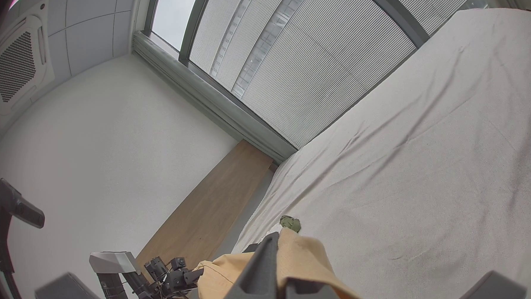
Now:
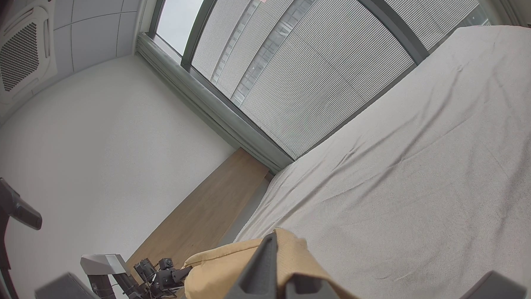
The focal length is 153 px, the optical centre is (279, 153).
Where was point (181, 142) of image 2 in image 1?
[183, 137]
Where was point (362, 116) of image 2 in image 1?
[364, 101]
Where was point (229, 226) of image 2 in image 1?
[236, 218]
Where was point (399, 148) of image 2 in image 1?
[404, 129]
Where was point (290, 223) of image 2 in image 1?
[297, 210]
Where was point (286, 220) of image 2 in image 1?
[293, 207]
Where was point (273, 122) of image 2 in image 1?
[275, 112]
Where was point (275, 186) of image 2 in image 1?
[280, 176]
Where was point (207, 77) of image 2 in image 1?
[205, 71]
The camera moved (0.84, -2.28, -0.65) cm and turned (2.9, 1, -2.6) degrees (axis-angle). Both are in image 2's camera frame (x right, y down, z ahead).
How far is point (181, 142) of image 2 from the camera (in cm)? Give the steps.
In image 1: (183, 137)
Lens distortion: too large to triangulate
Depth by eye ≈ 128.3 cm
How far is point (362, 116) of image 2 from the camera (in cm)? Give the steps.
In image 1: (364, 101)
Lens distortion: too large to triangulate
Depth by eye ≈ 88.1 cm
